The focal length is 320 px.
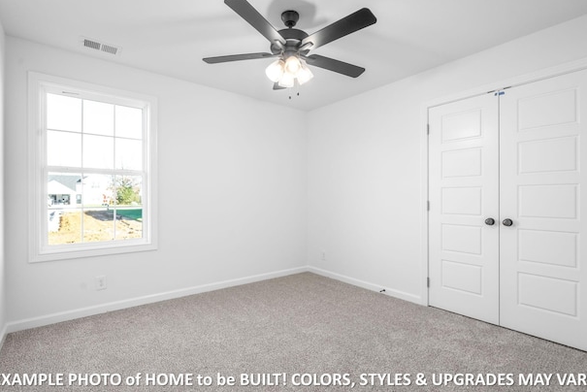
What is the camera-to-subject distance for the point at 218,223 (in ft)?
13.3

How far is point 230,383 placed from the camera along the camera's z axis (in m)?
2.01

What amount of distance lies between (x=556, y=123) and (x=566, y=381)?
6.20 ft

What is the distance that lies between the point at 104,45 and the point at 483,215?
3848 mm

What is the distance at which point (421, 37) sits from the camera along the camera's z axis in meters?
2.73

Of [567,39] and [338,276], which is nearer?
[567,39]

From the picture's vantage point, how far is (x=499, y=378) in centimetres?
207

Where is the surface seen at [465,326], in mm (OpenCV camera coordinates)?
(1561, 1186, 2882)

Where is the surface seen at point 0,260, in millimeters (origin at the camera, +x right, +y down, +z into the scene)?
(-2286, 504, 2482)

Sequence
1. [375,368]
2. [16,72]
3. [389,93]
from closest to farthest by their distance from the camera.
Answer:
[375,368]
[16,72]
[389,93]

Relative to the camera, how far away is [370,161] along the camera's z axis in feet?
13.3

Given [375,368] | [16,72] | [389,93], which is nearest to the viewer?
[375,368]

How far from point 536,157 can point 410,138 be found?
122 cm

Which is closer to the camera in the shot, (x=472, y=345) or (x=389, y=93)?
(x=472, y=345)

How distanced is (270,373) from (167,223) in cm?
216

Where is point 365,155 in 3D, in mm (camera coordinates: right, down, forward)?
(931, -521, 4116)

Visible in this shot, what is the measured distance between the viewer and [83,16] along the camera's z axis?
2454 mm

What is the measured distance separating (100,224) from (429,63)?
3.78 metres

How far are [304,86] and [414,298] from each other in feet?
9.14

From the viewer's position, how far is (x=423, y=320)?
119 inches

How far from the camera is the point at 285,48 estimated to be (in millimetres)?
2332

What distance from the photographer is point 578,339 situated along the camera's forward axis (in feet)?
8.04

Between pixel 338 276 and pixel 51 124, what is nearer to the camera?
pixel 51 124
